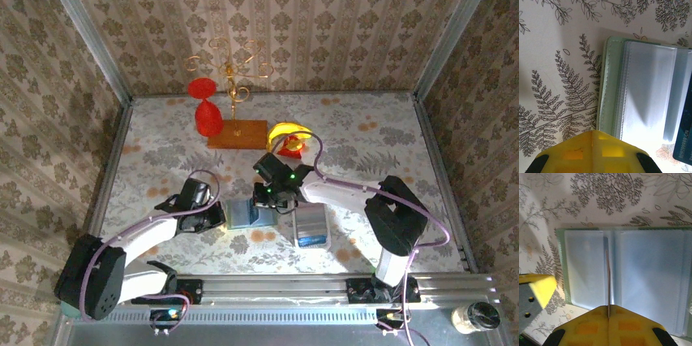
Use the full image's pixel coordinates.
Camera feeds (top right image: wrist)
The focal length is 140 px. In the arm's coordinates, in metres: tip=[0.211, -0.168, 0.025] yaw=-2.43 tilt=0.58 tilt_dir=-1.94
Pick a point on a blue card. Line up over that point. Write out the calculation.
Blue card: at (691, 119)
Spot straight below the gripper: (583, 130)
Gap right in the picture ≈ 0.087 m
Gap up in the picture ≈ -0.001 m
Picture right, in the arm's axes = (cos(yaw), sin(yaw)) = (cos(-2.43), sin(-2.43)) = (-0.757, -0.653)
Picture up, in the arm's axes = (-sin(yaw), cos(yaw)) = (0.653, -0.757)
Move = gap right * picture right + gap up * picture up = 0.087 * (-0.757, -0.653) + (-0.001) * (0.653, -0.757) = (-0.067, -0.056) m
New position = tip + move = (0.211, -0.168) + (-0.067, -0.056) = (0.144, -0.224) m
Distance to move = sqrt((-0.067)^2 + (-0.056)^2) = 0.087 m
Lined up to begin with (within 0.02 m)? 0.087 >= 0.02, so no
